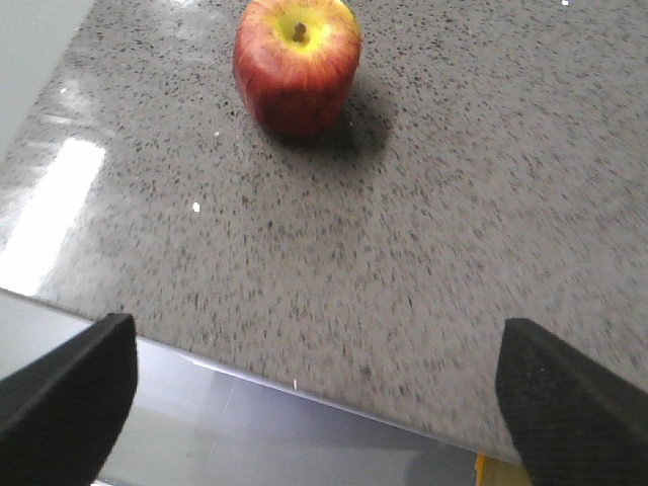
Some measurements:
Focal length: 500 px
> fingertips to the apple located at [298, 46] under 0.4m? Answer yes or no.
Yes
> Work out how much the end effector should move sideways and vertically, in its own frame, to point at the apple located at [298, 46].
0.010m left / 0.064m up
